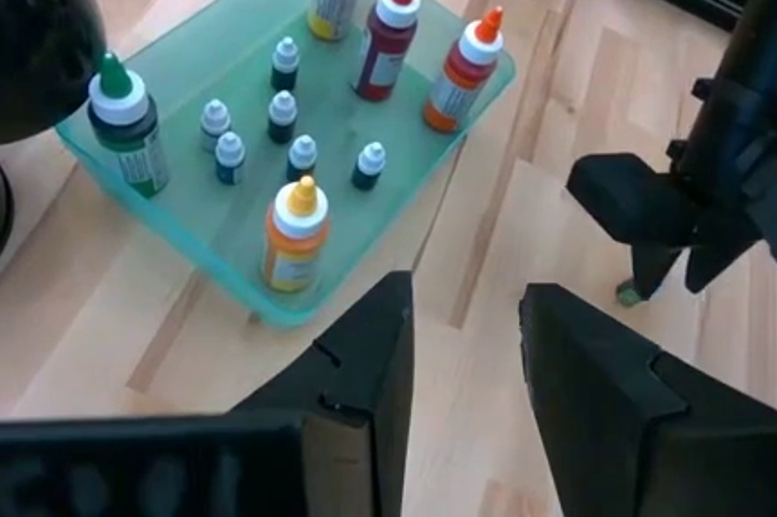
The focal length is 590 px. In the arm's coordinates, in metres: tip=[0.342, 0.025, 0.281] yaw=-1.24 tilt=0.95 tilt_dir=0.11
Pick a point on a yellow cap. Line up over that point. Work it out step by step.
Yellow cap: at (301, 199)
Where the gripper would land: (303, 479)
Offset right in the picture ≈ -0.026 m
Offset up in the picture ≈ 0.114 m
Picture right, in the arm's axes = (cos(yaw), sin(yaw)) = (cos(-1.24), sin(-1.24)) = (0.325, -0.946)
Picture up, in the arm's axes = (-sin(yaw), cos(yaw)) = (0.946, 0.325)
Move = offset right * picture right + offset up * picture up = -0.026 * (0.325, -0.946) + 0.114 * (0.946, 0.325) = (0.099, 0.062) m
Goal = tip + move = (0.342, 0.025) + (0.099, 0.062) = (0.441, 0.087) m
Distance to move = sqrt(0.099^2 + 0.062^2) = 0.117 m
Lined up already (within 0.02 m)? 0.117 >= 0.02, so no
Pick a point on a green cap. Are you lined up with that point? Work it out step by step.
Green cap: at (114, 74)
Where the gripper would land: (303, 479)
Offset right in the picture ≈ -0.126 m
Offset up in the picture ≈ 0.165 m
Picture right, in the arm's axes = (cos(yaw), sin(yaw)) = (cos(-1.24), sin(-1.24)) = (0.325, -0.946)
Picture up, in the arm's axes = (-sin(yaw), cos(yaw)) = (0.946, 0.325)
Move = offset right * picture right + offset up * picture up = -0.126 * (0.325, -0.946) + 0.165 * (0.946, 0.325) = (0.115, 0.173) m
Goal = tip + move = (0.342, 0.025) + (0.115, 0.173) = (0.457, 0.198) m
Distance to move = sqrt(0.115^2 + 0.173^2) = 0.208 m
Lined up (within 0.02 m)? 0.208 >= 0.02, so no
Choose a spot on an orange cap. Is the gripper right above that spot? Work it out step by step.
Orange cap: at (491, 24)
Where the gripper would land: (303, 479)
Offset right in the picture ≈ 0.077 m
Offset up in the picture ≈ 0.256 m
Picture right, in the arm's axes = (cos(yaw), sin(yaw)) = (cos(-1.24), sin(-1.24)) = (0.325, -0.946)
Picture up, in the arm's axes = (-sin(yaw), cos(yaw)) = (0.946, 0.325)
Move = offset right * picture right + offset up * picture up = 0.077 * (0.325, -0.946) + 0.256 * (0.946, 0.325) = (0.267, 0.010) m
Goal = tip + move = (0.342, 0.025) + (0.267, 0.010) = (0.609, 0.035) m
Distance to move = sqrt(0.267^2 + 0.010^2) = 0.267 m
Lined up (within 0.02 m)? 0.267 >= 0.02, so no
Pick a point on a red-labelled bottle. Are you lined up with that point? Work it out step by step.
Red-labelled bottle: at (390, 27)
Where the gripper would land: (303, 479)
Offset right in the picture ≈ 0.017 m
Offset up in the picture ≈ 0.265 m
Picture right, in the arm's axes = (cos(yaw), sin(yaw)) = (cos(-1.24), sin(-1.24)) = (0.325, -0.946)
Picture up, in the arm's axes = (-sin(yaw), cos(yaw)) = (0.946, 0.325)
Move = offset right * picture right + offset up * picture up = 0.017 * (0.325, -0.946) + 0.265 * (0.946, 0.325) = (0.256, 0.070) m
Goal = tip + move = (0.342, 0.025) + (0.256, 0.070) = (0.598, 0.095) m
Distance to move = sqrt(0.256^2 + 0.070^2) = 0.265 m
Lined up (within 0.02 m)? 0.265 >= 0.02, so no
